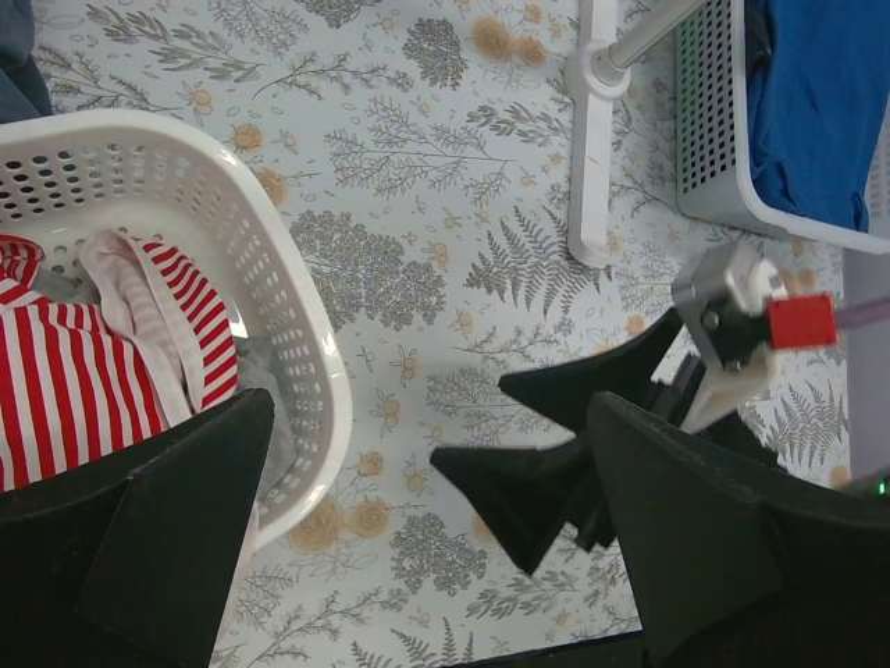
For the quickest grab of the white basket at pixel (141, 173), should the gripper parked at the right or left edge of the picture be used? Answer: left
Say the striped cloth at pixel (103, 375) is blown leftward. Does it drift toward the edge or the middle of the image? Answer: the edge
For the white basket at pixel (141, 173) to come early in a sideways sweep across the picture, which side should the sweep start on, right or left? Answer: left
